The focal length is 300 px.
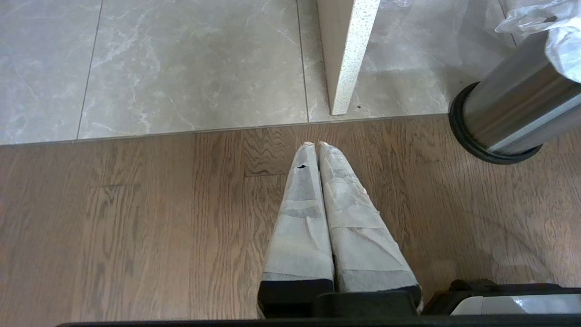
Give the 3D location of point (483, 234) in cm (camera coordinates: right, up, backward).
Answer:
(44.6, -14.9, -67.7)

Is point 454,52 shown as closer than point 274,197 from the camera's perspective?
No

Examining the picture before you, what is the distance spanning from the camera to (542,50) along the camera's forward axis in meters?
0.511

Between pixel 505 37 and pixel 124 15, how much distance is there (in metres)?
1.136

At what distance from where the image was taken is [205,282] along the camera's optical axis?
2.146 feet

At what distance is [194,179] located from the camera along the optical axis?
73.1 centimetres

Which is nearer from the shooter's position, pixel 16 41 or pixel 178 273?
pixel 178 273

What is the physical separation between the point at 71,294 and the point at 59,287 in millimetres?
33

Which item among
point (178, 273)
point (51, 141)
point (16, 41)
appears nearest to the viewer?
point (178, 273)

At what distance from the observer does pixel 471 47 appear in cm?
83.5

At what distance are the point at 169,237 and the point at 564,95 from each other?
0.829 m

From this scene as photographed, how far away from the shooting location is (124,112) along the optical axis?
79.4 cm

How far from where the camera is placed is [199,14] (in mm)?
901

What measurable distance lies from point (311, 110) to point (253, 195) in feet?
0.899

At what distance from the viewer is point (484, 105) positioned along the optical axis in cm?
66.9

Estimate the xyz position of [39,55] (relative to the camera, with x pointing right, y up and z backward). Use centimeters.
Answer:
(-73.9, 33.8, -86.4)

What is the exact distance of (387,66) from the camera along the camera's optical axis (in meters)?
0.822
